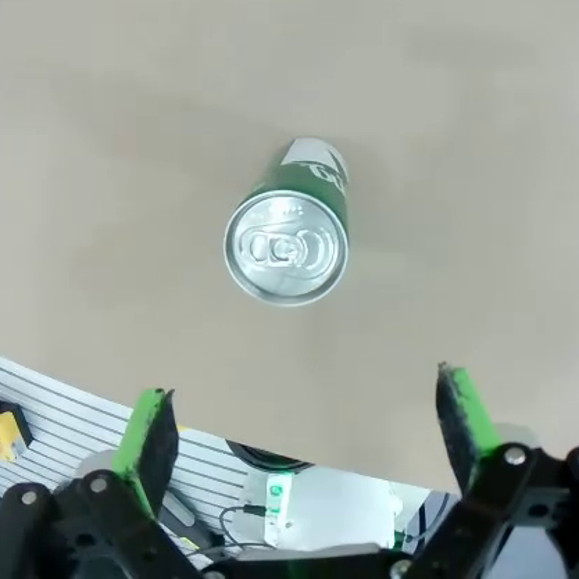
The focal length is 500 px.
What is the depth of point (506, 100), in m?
0.297
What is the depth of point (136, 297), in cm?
37.2
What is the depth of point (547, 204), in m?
0.323
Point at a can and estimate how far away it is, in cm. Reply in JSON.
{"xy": [288, 245], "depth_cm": 20.4}
